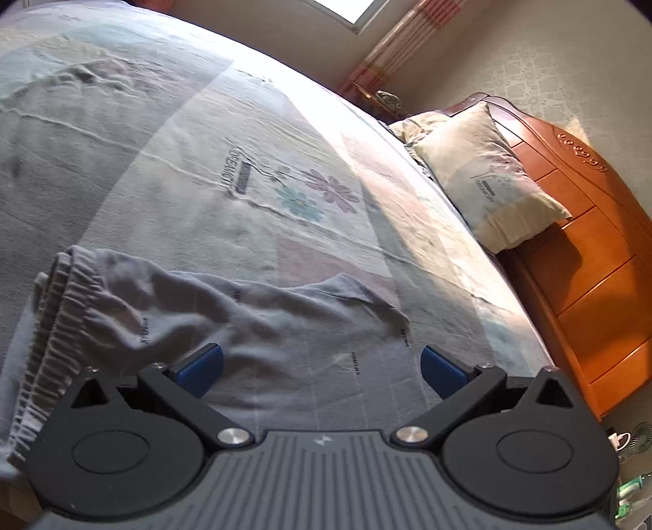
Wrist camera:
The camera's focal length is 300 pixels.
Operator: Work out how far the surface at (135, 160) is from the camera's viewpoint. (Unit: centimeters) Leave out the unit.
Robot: 24.5
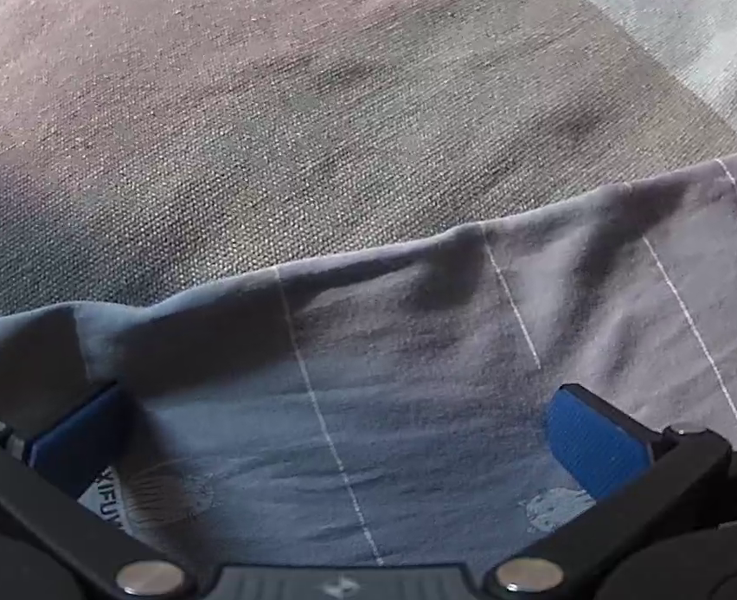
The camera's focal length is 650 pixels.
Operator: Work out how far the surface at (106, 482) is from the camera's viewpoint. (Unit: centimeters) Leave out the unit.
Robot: 13.3
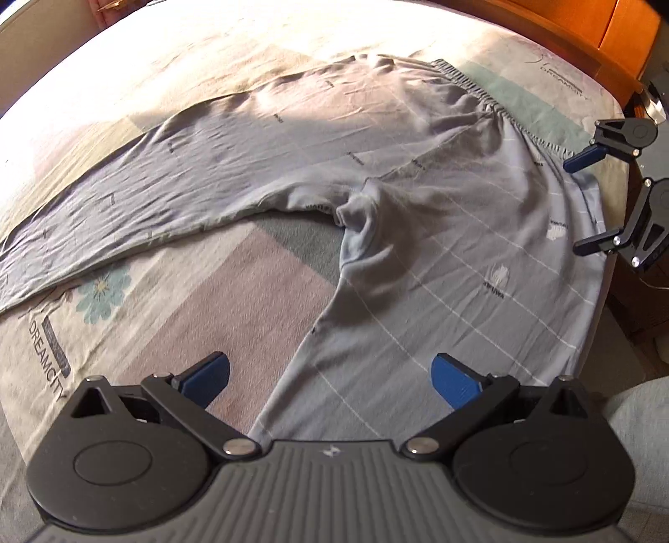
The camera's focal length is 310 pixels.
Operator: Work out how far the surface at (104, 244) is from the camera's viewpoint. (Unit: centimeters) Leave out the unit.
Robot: 23.9
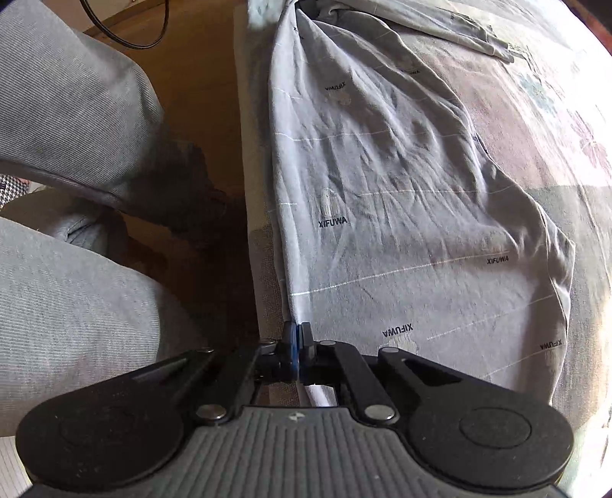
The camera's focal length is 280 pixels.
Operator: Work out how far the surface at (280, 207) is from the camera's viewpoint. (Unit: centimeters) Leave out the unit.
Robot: 18.6
